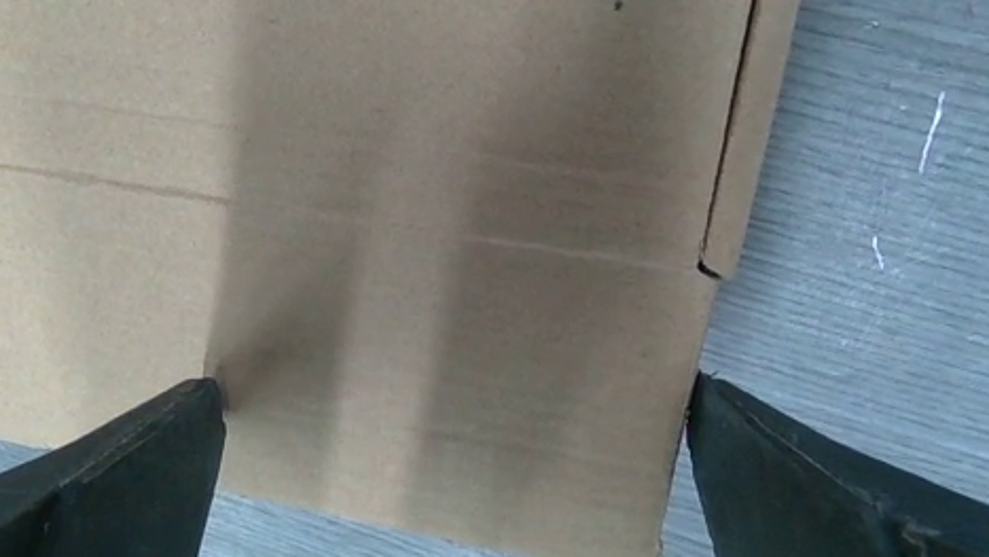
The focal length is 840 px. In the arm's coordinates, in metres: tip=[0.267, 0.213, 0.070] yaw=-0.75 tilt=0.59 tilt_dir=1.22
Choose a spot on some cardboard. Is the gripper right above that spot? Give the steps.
Cardboard: pixel (350, 96)
Spot straight below the gripper: (446, 391)
Error right in the image ≈ -0.012 m
Error up in the image ≈ 0.051 m
Image right, in the arm's axes = (cos(yaw), sin(yaw)) = (cos(-0.75), sin(-0.75)) = (0.732, -0.682)
Image up, in the arm's axes = (-sin(yaw), cos(yaw)) = (0.682, 0.732)
Move = error right * image right + error up * image up = -0.012 * (0.732, -0.682) + 0.051 * (0.682, 0.732) = (0.026, 0.046) m
Target = tip + move = (0.267, 0.213) + (0.026, 0.046) = (0.293, 0.259) m
Length of the move = sqrt(0.026^2 + 0.046^2) = 0.053 m
Lined up (within 0.02 m)? 0.053 >= 0.02, so no
